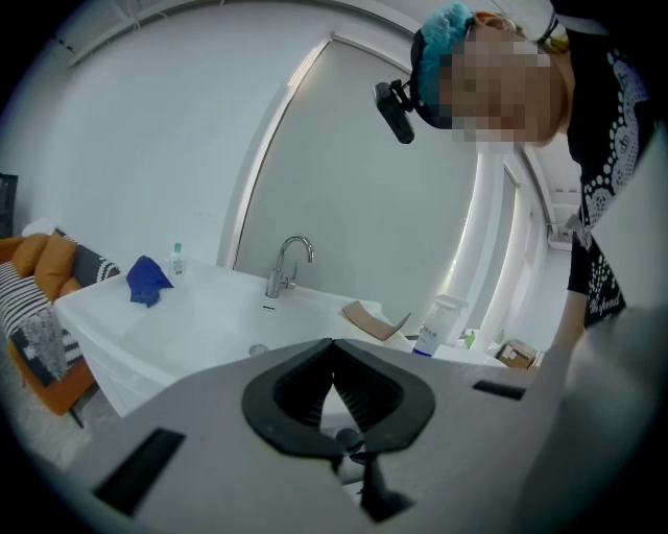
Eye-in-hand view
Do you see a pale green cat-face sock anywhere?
No.
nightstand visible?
No.
